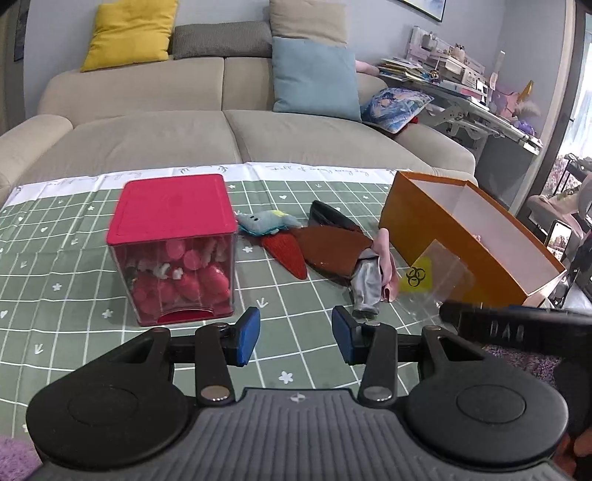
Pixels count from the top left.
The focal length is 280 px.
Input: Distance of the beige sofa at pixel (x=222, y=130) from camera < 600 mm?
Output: no
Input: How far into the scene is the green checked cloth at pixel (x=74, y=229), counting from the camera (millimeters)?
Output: 356 mm
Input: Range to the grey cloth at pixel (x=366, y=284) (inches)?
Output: 13.2 in
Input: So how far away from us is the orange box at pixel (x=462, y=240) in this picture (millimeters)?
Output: 316 mm
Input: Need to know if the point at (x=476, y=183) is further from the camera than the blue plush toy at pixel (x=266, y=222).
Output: yes
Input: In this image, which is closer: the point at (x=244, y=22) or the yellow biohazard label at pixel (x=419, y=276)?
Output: the yellow biohazard label at pixel (x=419, y=276)
